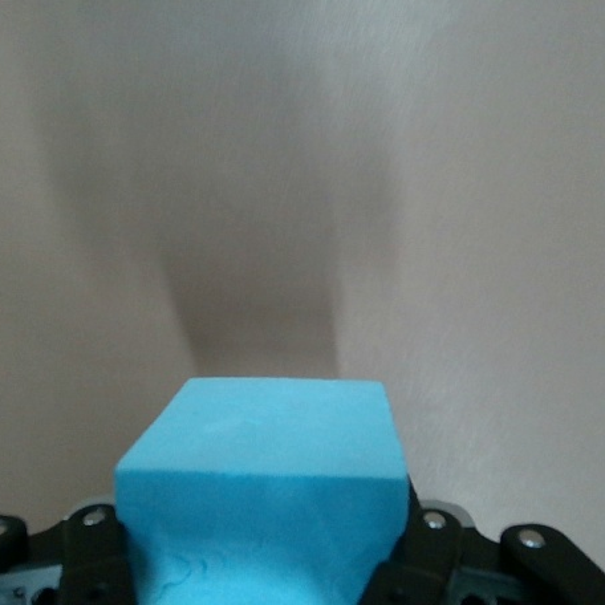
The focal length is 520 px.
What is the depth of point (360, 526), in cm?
10.5
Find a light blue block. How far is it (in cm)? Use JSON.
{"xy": [263, 491], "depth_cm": 10.5}
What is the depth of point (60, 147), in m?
0.221
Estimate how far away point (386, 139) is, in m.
0.213
